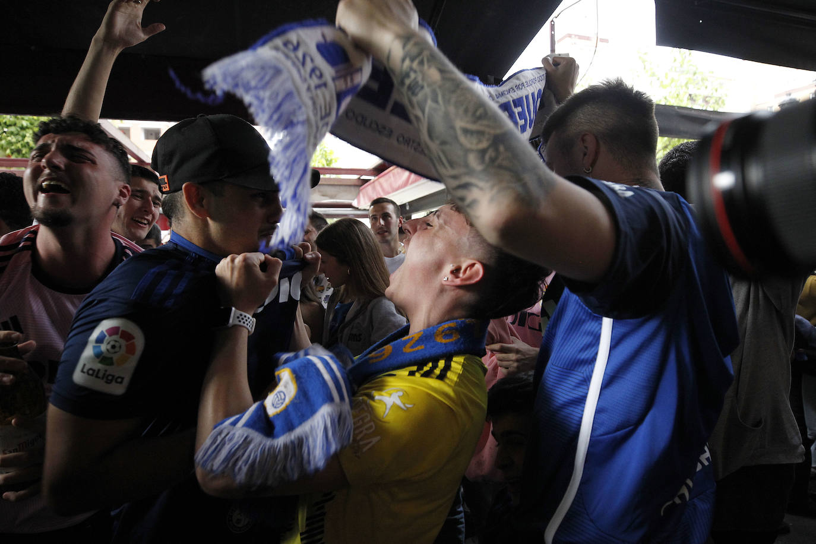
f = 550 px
Along the viewing direction, how far away is the black baseball cap near 212,154 in cm?
Approximately 86.8 centimetres.

For my depth test, please say which of the blonde woman and the surface at 608,165 is the farther object.
The blonde woman.

Check if the surface at 319,391 is closer to camera than the surface at 723,217. (Y/N)
N.

I'd like the distance from the camera to the surface at 502,156. In cm, please.
Approximately 48.9 centimetres.

